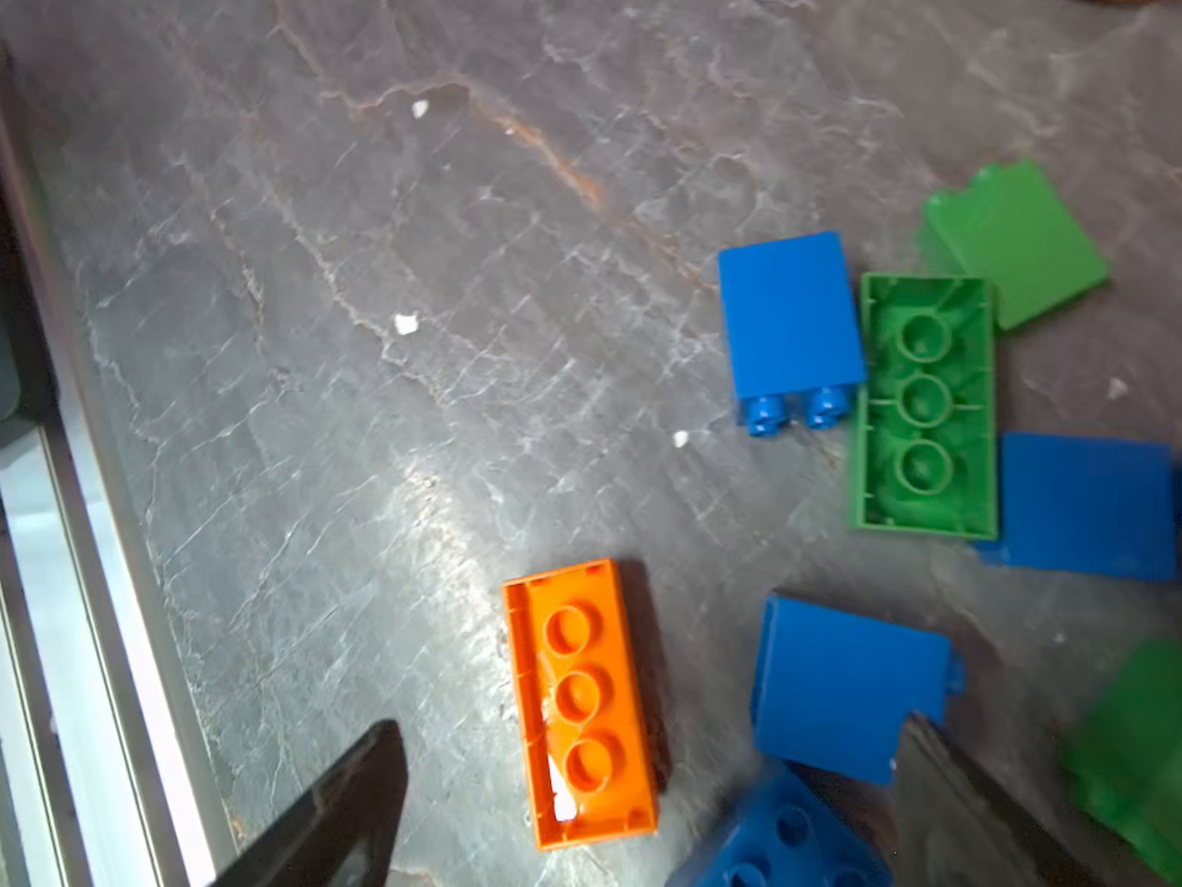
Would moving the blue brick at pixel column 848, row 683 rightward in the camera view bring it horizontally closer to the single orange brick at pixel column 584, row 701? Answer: No.
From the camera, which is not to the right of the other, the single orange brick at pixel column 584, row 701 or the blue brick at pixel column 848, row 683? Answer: The single orange brick.
